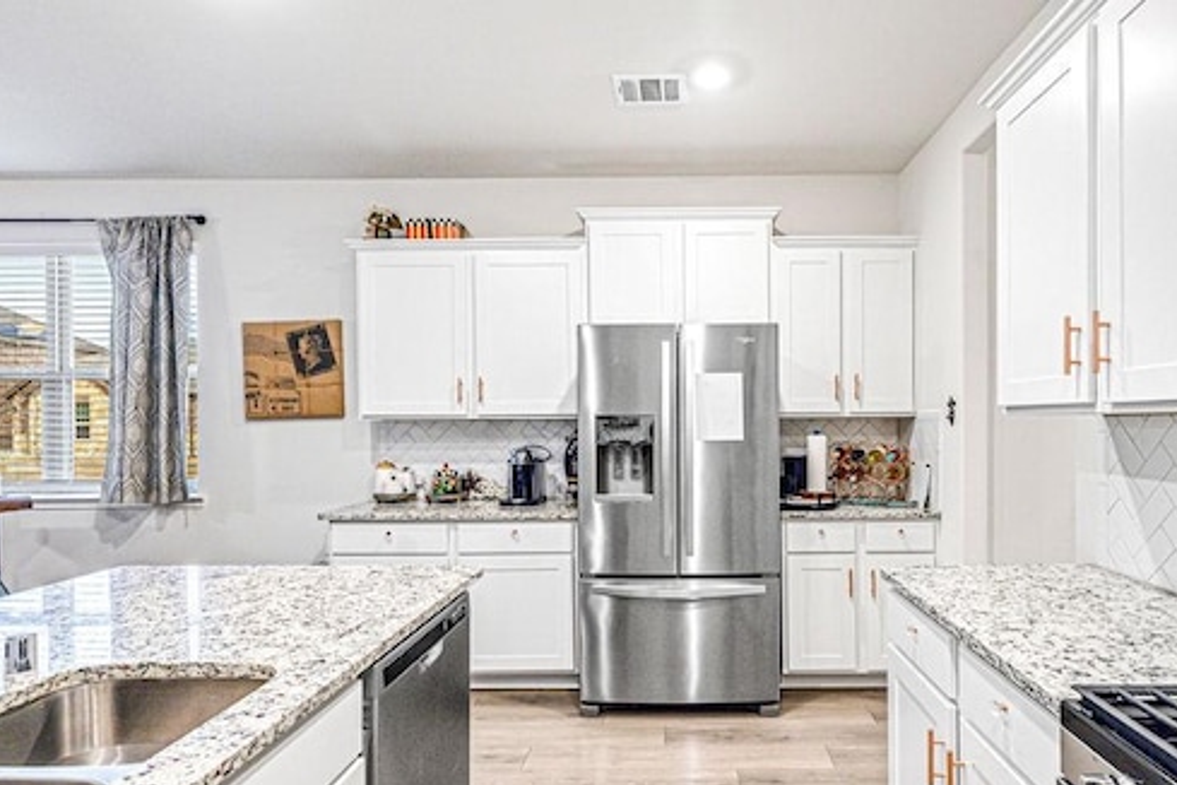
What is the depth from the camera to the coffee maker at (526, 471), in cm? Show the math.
Edge pixels: (529, 444), (529, 505)
Real span parallel to the image plane: about 31.9 cm
Apparent span = 505 - 444 = 61 px
Focal length: about 960 px
Distance from the camera = focal length * real span / apparent span = 960 * 31.9 / 61 = 502.0 cm
